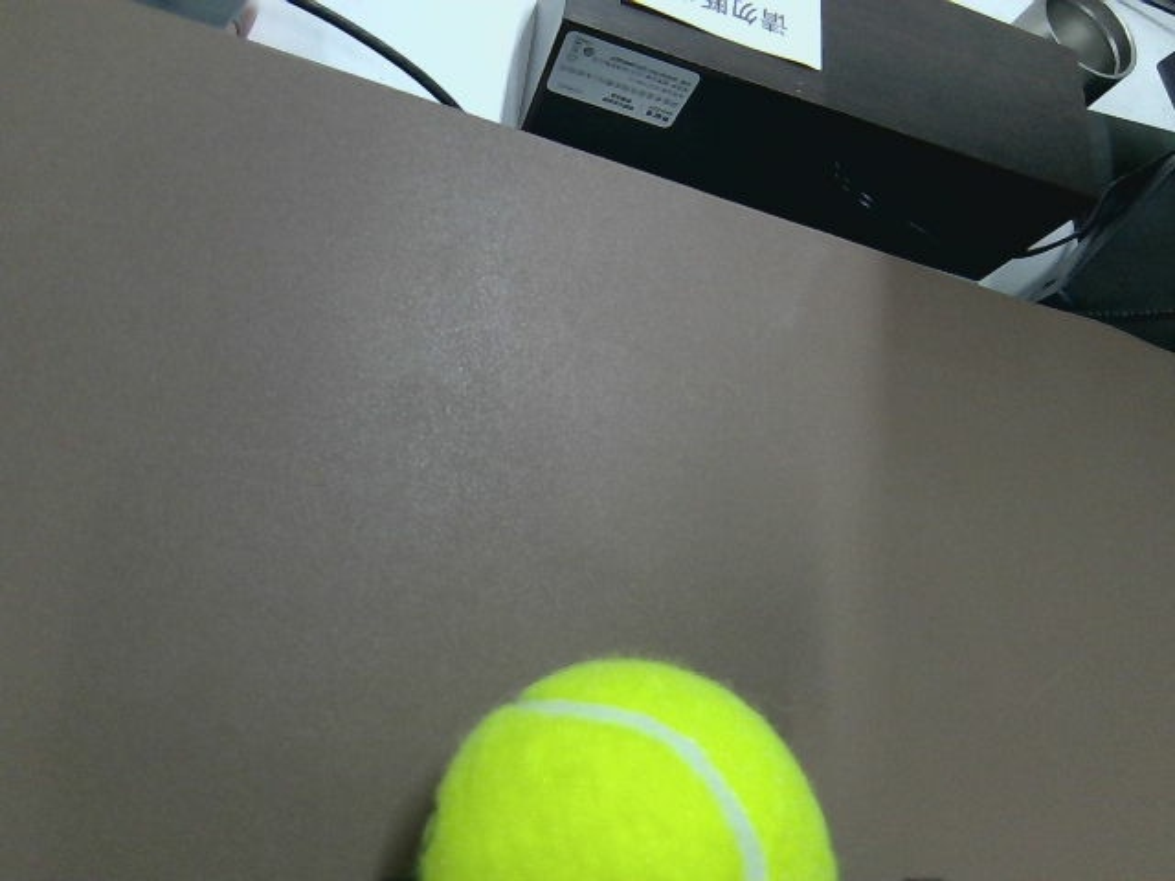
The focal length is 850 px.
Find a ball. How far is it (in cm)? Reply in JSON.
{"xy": [626, 769], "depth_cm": 12.0}
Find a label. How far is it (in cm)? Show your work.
Pixel: (621, 81)
Opposite edges: (557, 58), (683, 103)
Size in the image = √((683 - 557)² + (103 - 58)²) = 134 px
True size ≈ 5.0 cm
Distance from the camera = focal length · true size / size in the image = 850 · 5.0 / 134 = 31.7 cm
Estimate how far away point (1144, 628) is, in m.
0.233
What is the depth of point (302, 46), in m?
0.325
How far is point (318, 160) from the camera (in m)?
0.199
